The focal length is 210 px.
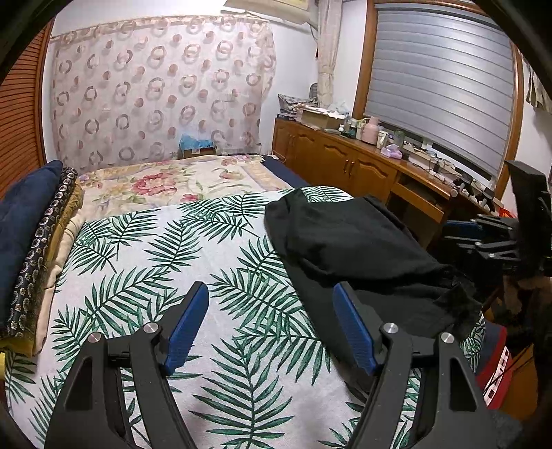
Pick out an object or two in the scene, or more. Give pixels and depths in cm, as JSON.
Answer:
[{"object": "palm-leaf sheet", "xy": [221, 349], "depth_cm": 16.2}, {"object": "floral blanket", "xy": [165, 183], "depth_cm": 96.2}, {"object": "cabinet", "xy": [345, 165], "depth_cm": 147.8}, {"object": "bed", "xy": [145, 248], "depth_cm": 24.3}]

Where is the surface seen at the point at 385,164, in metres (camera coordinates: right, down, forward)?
(0.742, -0.445, 1.189)

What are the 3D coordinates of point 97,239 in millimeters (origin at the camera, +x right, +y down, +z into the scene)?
(-252, 9, 235)

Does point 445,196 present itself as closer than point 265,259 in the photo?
No

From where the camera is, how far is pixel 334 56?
1.531m

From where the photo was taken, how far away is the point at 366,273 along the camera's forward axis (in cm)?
23.1

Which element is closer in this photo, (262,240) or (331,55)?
(262,240)

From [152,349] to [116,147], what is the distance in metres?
2.083

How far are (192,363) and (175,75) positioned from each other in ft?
6.744

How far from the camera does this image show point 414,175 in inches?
41.25

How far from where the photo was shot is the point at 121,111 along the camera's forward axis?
4.194ft

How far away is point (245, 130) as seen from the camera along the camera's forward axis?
196.2 cm

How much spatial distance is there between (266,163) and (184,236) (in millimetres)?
1225

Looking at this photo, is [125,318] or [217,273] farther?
[217,273]

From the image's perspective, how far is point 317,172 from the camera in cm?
174.4

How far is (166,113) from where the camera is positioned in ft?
4.985

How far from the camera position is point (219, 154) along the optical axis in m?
1.977

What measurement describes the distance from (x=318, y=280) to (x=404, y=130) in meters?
1.796
